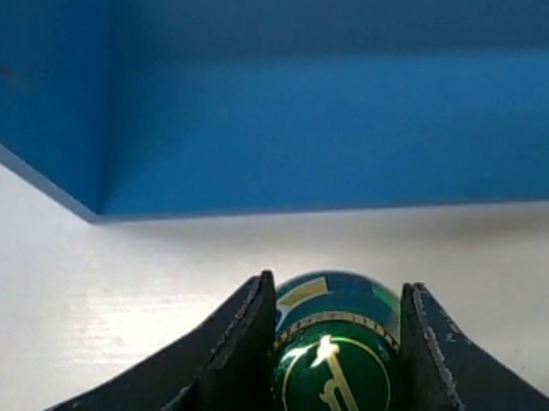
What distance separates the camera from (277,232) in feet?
1.43

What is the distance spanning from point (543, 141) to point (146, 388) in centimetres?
39.5

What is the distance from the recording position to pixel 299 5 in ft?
1.55

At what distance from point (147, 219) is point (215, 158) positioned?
59 millimetres

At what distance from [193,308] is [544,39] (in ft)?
0.99

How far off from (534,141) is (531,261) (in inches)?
3.19

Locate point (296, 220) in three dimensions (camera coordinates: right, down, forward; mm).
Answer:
(15, 10, 437)

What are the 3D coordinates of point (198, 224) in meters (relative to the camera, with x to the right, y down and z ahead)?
(-0.048, 0.012, 0.443)

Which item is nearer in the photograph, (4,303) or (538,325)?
(538,325)

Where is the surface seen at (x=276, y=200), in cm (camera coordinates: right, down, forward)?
(0.2, -0.3, 43.3)

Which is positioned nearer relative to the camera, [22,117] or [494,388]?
[494,388]

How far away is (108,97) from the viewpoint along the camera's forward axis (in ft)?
1.53

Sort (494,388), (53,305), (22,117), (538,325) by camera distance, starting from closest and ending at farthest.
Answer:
(494,388) < (22,117) < (538,325) < (53,305)

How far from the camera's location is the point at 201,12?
47.8 cm

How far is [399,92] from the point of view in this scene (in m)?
0.45

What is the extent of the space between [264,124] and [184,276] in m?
0.11

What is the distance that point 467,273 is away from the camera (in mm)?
413

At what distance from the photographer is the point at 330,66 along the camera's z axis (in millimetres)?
456

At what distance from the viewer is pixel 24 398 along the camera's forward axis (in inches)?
16.75

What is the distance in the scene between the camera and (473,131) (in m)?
0.43

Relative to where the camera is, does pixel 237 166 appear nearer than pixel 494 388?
No

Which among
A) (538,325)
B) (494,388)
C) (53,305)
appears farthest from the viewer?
(53,305)

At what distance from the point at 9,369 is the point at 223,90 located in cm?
22.3
